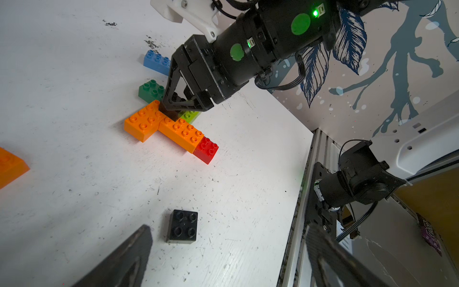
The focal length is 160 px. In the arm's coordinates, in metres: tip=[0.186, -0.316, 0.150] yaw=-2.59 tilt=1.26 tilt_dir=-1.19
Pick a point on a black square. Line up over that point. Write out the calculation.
Black square: pixel (182, 232)
Going straight down, the gripper lands at: (172, 265)
Offset right in the picture ~ 0.000 m
Offset up in the picture ~ 0.026 m
Picture right, in the arm's axes = (cos(yaw), sin(yaw)) = (cos(-2.59), sin(-2.59)) = (-0.852, -0.524)
Picture up, in the arm's axes = (-sin(yaw), cos(yaw)) = (0.524, -0.852)
Move = offset right * picture right + offset up * picture up = 0.000 * (-0.852, -0.524) + 0.026 * (0.524, -0.852) = (0.014, -0.022) m
New position = tip + move = (0.186, -0.316) + (0.014, -0.022) = (0.200, -0.338) m
Length of the move = sqrt(0.014**2 + (-0.022)**2) = 0.026 m
Already lined up (within 0.02 m)? 0.026 >= 0.02, so no
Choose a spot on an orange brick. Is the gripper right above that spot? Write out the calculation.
Orange brick: pixel (142, 123)
Going straight down, the gripper lands at: (172, 265)
Offset right in the picture ~ -0.085 m
Offset up in the picture ~ 0.142 m
Picture right, in the arm's axes = (cos(yaw), sin(yaw)) = (cos(-2.59), sin(-2.59)) = (-0.852, -0.524)
Picture up, in the arm's axes = (-sin(yaw), cos(yaw)) = (0.524, -0.852)
Move = offset right * picture right + offset up * picture up = -0.085 * (-0.852, -0.524) + 0.142 * (0.524, -0.852) = (0.147, -0.076) m
New position = tip + move = (0.186, -0.316) + (0.147, -0.076) = (0.333, -0.392) m
Length of the move = sqrt(0.147**2 + (-0.076)**2) = 0.165 m
Lined up (within 0.02 m)? 0.165 >= 0.02, so no
